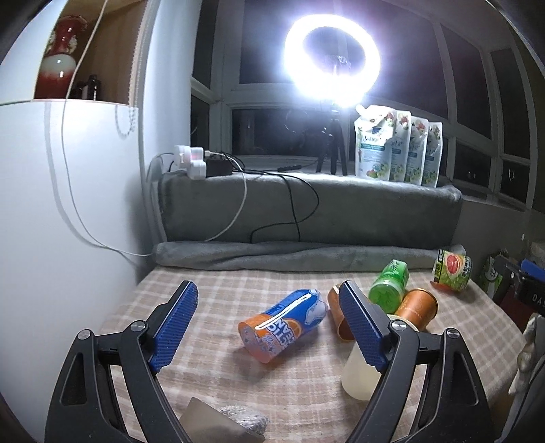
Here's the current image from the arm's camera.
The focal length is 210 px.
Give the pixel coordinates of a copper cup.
(417, 308)

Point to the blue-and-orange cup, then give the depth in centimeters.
(284, 325), 24.3 centimetres

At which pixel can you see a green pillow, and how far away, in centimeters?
no green pillow in view

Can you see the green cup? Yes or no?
yes

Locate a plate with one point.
can't see any plate

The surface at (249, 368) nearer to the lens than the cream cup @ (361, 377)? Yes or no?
no

